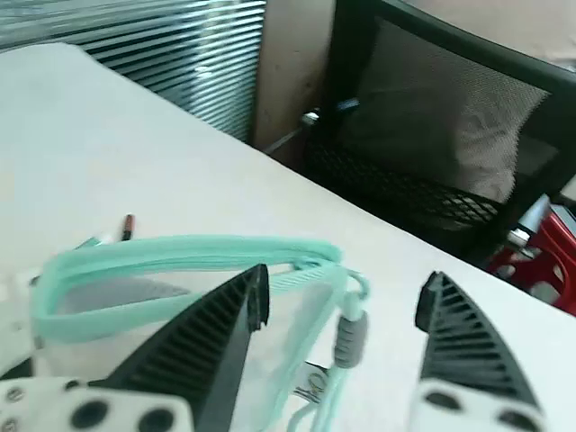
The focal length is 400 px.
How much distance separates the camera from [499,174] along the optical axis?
25.82 inches

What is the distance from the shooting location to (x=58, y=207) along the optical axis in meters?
0.41

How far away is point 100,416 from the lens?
72 mm

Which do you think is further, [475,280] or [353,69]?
[353,69]

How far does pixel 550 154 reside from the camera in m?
0.59

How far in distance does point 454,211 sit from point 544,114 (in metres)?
0.21

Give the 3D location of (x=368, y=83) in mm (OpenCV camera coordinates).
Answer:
(118, -215, 658)

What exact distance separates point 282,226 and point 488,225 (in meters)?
0.43

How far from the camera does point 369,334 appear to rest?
387 mm

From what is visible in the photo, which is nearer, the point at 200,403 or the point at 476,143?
the point at 200,403

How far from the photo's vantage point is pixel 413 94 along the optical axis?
621 millimetres

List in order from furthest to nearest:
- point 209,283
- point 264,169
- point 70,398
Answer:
point 264,169 → point 209,283 → point 70,398

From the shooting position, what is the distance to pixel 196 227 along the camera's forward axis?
0.43m

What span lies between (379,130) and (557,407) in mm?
467

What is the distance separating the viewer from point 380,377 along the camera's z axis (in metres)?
0.36

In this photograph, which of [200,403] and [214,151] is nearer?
[200,403]

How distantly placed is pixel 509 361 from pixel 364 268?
0.36m

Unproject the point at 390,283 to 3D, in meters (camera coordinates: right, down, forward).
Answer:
(0.102, 0.073, 0.437)

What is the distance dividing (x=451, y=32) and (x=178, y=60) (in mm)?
619

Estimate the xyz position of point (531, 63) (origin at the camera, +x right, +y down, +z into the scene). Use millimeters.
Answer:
(288, -187, 497)

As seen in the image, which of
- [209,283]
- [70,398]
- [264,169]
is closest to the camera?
[70,398]

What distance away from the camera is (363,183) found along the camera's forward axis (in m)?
0.75

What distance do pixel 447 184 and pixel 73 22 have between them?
0.68 m
